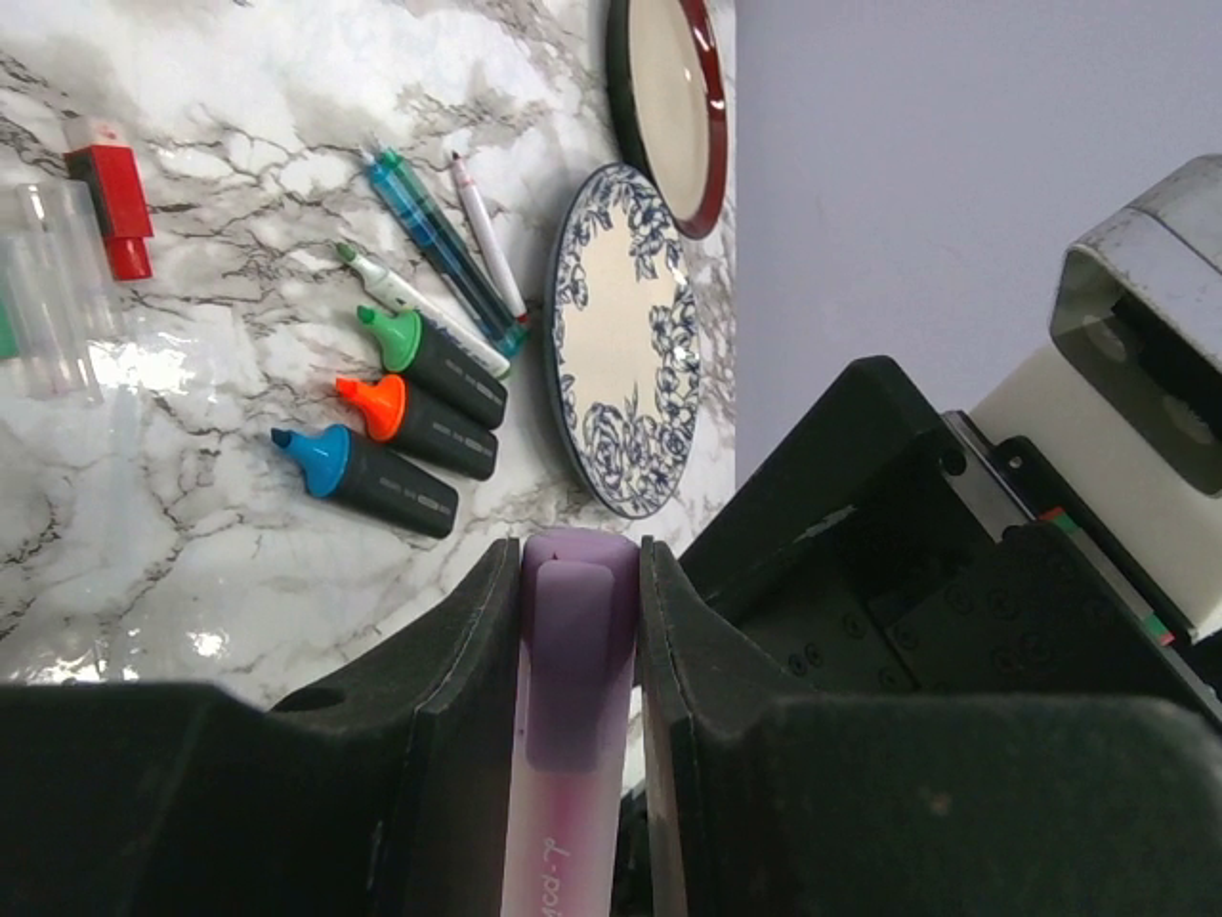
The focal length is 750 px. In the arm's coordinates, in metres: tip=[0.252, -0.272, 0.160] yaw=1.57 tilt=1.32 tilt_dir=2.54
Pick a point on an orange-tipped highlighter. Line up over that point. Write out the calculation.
Orange-tipped highlighter: at (417, 425)
Spot straight below the gripper: (129, 545)
Error right in the image ≈ 0.101 m
Error up in the image ≈ 0.043 m
Image right, in the arm's axes = (cos(yaw), sin(yaw)) = (cos(1.57), sin(1.57)) = (0.001, 1.000)
Image up, in the arm's axes = (-sin(yaw), cos(yaw)) = (-1.000, 0.001)
Move = error right * image right + error up * image up = 0.101 * (0.001, 1.000) + 0.043 * (-1.000, 0.001) = (-0.043, 0.101) m
New position = tip + move = (0.252, -0.272) + (-0.043, 0.101) = (0.209, -0.171) m
Distance to move = sqrt((-0.043)^2 + 0.101^2) = 0.110 m
Lined up to begin with (within 0.02 m)? 0.110 >= 0.02, so no
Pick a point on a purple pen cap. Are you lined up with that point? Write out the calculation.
Purple pen cap: at (579, 574)
Spot straight below the gripper: (129, 545)
Error right in the image ≈ -0.011 m, ignoring height (the point only appears right of the landing spot because of the viewpoint)
Error up in the image ≈ -0.001 m
Image right, in the arm's axes = (cos(yaw), sin(yaw)) = (cos(1.57), sin(1.57)) = (0.001, 1.000)
Image up, in the arm's axes = (-sin(yaw), cos(yaw)) = (-1.000, 0.001)
Move = error right * image right + error up * image up = -0.011 * (0.001, 1.000) + (-0.001) * (-1.000, 0.001) = (0.001, -0.011) m
New position = tip + move = (0.252, -0.272) + (0.001, -0.011) = (0.253, -0.283) m
Distance to move = sqrt(0.001^2 + (-0.011)^2) = 0.011 m
Lined up (within 0.02 m)? 0.011 < 0.02, so yes
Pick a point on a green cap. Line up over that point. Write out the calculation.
Green cap: at (396, 333)
Spot straight below the gripper: (129, 545)
Error right in the image ≈ 0.090 m
Error up in the image ≈ 0.077 m
Image right, in the arm's axes = (cos(yaw), sin(yaw)) = (cos(1.57), sin(1.57)) = (0.001, 1.000)
Image up, in the arm's axes = (-sin(yaw), cos(yaw)) = (-1.000, 0.001)
Move = error right * image right + error up * image up = 0.090 * (0.001, 1.000) + 0.077 * (-1.000, 0.001) = (-0.077, 0.090) m
New position = tip + move = (0.252, -0.272) + (-0.077, 0.090) = (0.175, -0.182) m
Distance to move = sqrt((-0.077)^2 + 0.090^2) = 0.118 m
Lined up to begin with (within 0.02 m)? 0.118 >= 0.02, so no
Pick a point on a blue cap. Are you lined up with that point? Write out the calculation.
Blue cap: at (319, 453)
Spot straight below the gripper: (129, 545)
Error right in the image ≈ 0.055 m
Error up in the image ≈ 0.029 m
Image right, in the arm's axes = (cos(yaw), sin(yaw)) = (cos(1.57), sin(1.57)) = (0.001, 1.000)
Image up, in the arm's axes = (-sin(yaw), cos(yaw)) = (-1.000, 0.001)
Move = error right * image right + error up * image up = 0.055 * (0.001, 1.000) + 0.029 * (-1.000, 0.001) = (-0.029, 0.055) m
New position = tip + move = (0.252, -0.272) + (-0.029, 0.055) = (0.223, -0.217) m
Distance to move = sqrt((-0.029)^2 + 0.055^2) = 0.062 m
Lined up (within 0.02 m)? 0.062 >= 0.02, so no
